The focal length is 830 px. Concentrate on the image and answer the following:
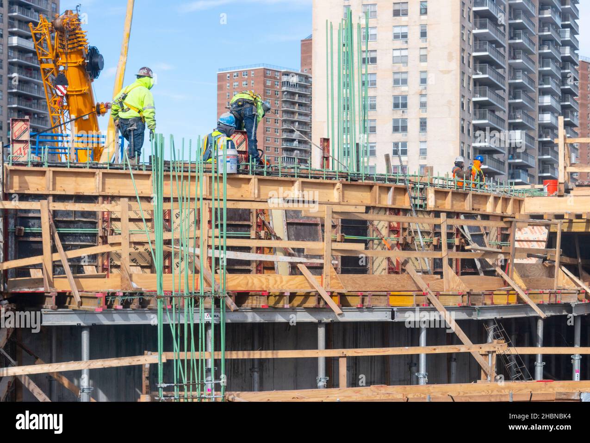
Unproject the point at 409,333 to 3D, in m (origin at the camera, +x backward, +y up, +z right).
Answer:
(-23.93, -3.22, 3.28)

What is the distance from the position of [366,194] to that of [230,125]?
4618mm

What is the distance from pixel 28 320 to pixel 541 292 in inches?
577

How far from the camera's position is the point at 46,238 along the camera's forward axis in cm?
1989

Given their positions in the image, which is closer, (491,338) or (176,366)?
(176,366)

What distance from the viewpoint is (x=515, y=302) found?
24091 millimetres

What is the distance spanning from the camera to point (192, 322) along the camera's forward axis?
16.2 meters

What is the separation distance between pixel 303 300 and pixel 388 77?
2236 inches

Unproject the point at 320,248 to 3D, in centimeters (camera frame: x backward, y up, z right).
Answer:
(-2142, -70, 65)

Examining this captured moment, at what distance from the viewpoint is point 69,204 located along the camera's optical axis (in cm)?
2077

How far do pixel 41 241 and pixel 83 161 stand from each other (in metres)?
6.92

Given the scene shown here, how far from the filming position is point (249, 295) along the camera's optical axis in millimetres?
20498

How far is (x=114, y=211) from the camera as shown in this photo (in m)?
20.2

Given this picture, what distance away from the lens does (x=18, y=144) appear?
2320cm

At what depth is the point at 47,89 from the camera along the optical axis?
32356 mm

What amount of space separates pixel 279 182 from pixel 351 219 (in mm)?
2358

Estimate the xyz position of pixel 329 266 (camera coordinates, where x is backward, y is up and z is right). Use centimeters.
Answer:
(-2128, -115, 89)

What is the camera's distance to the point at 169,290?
67.2ft

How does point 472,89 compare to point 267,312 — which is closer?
point 267,312
